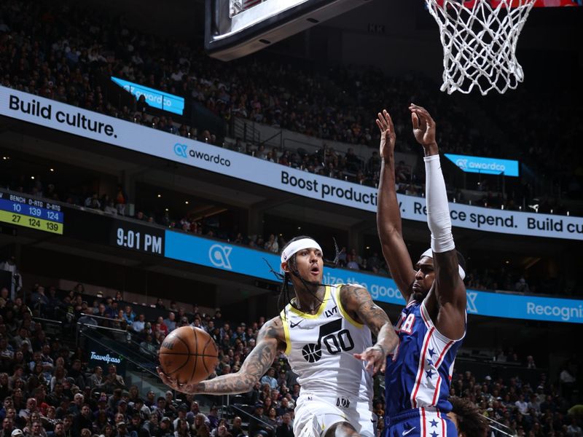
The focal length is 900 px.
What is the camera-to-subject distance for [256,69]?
34.2m

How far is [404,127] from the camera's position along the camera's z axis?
34750 mm

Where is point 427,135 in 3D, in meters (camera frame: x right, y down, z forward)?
(0.75, -0.46, 4.97)

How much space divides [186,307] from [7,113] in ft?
33.4

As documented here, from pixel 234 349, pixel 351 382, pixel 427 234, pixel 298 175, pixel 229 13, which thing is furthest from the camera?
pixel 427 234

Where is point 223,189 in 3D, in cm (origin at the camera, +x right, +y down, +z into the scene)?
(-229, -99, 3023)

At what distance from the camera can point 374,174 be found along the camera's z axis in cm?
3036

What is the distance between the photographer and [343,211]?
1245 inches

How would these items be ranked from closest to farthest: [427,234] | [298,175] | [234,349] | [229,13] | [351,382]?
[351,382]
[229,13]
[234,349]
[298,175]
[427,234]

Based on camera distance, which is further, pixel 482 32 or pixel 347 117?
pixel 347 117

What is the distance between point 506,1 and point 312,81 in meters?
26.9

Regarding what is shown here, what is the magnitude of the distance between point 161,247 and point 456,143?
14507mm

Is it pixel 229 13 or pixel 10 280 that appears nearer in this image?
pixel 229 13

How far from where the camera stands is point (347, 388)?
17.4ft

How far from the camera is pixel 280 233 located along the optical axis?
32.3 metres

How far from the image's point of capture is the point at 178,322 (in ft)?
69.3

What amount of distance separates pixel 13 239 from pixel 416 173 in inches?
572

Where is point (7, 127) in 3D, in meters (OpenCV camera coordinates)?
(-7.94, -2.56, 25.12)

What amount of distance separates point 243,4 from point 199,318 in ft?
45.1

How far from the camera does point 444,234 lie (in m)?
4.73

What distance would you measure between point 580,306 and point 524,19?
24.3m

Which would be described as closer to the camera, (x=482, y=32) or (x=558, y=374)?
(x=482, y=32)

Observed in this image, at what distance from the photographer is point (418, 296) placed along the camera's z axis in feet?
17.2
